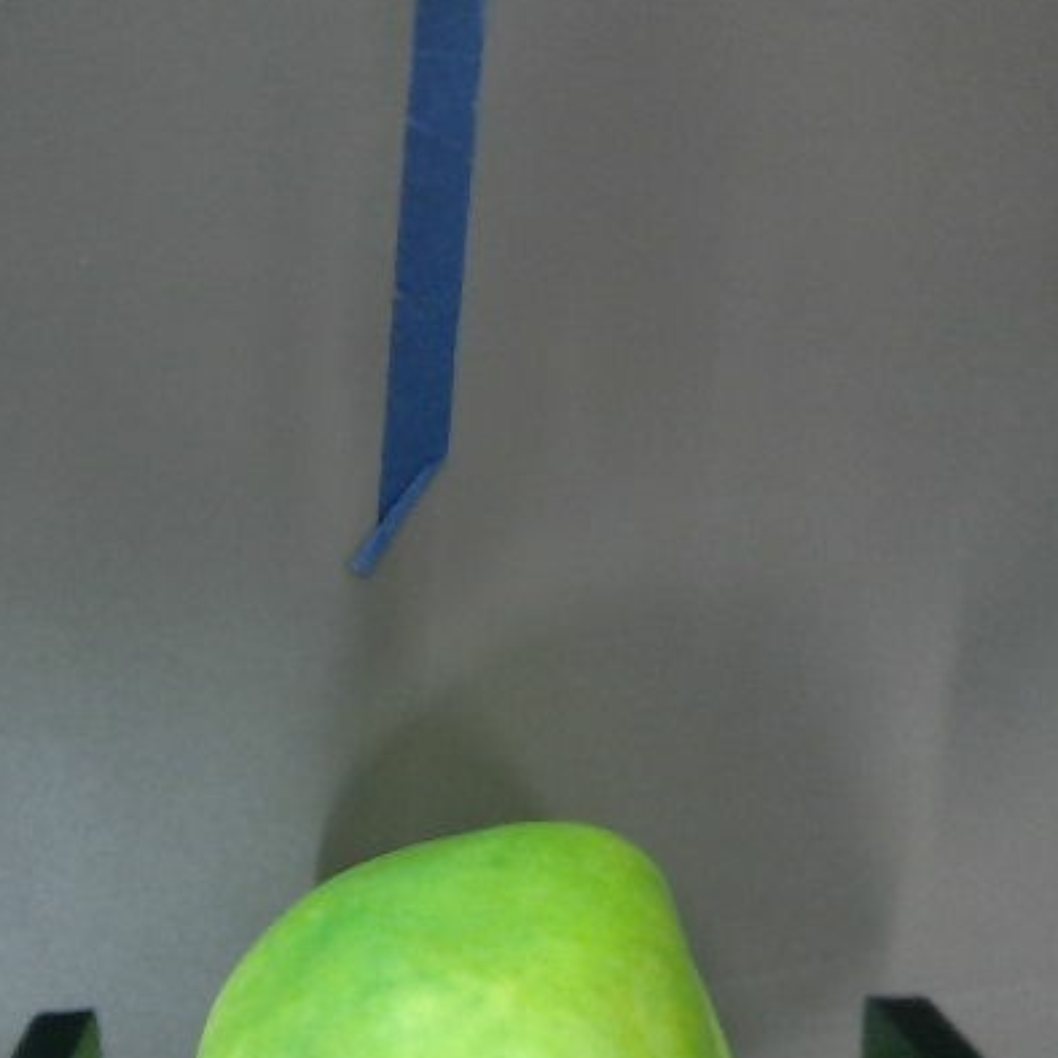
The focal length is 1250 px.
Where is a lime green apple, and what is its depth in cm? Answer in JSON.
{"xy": [468, 1037], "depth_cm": 14.0}
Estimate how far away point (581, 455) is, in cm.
18.6
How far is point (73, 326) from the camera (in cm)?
18.7
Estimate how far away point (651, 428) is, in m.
0.18
